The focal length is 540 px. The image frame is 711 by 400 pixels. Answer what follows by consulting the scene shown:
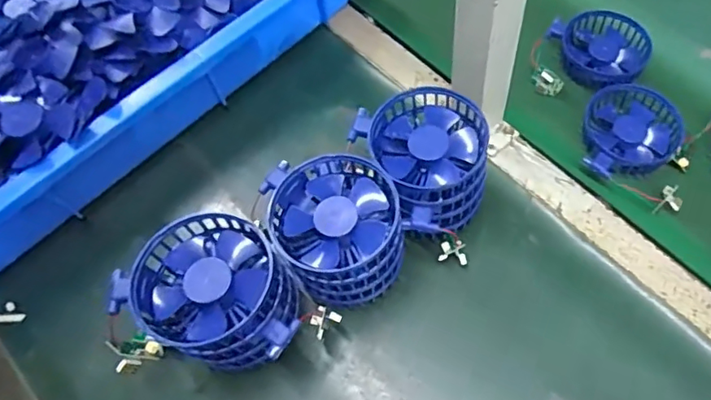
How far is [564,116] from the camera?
51.0cm

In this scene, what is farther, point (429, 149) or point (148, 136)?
point (148, 136)

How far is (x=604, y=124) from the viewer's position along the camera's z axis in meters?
0.478

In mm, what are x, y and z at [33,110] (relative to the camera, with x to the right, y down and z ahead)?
(-236, -67, 442)

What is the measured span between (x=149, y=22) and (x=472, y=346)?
1.240 feet

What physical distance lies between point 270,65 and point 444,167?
240mm

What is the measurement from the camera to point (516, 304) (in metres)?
0.430

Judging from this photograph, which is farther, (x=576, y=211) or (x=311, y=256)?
(x=576, y=211)

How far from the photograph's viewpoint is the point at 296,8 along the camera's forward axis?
0.521 meters

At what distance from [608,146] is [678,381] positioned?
0.680ft

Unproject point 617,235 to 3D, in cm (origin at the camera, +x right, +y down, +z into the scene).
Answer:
(22.6, 3.1, 43.6)

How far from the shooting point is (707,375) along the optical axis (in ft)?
1.224

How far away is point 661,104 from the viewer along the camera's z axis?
47.5 centimetres

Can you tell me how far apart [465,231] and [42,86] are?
0.344m

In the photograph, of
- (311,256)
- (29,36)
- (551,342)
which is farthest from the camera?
(29,36)

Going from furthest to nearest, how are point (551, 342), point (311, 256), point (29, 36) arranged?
point (29, 36), point (551, 342), point (311, 256)

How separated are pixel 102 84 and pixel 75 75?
0.76 inches

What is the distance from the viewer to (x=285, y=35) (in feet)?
1.765

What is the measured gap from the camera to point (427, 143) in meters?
0.400

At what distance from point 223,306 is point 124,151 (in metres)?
0.197

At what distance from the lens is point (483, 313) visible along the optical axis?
1.423 feet

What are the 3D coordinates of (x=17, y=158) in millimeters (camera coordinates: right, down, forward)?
(-252, -32, 451)

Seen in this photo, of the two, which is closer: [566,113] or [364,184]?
[364,184]
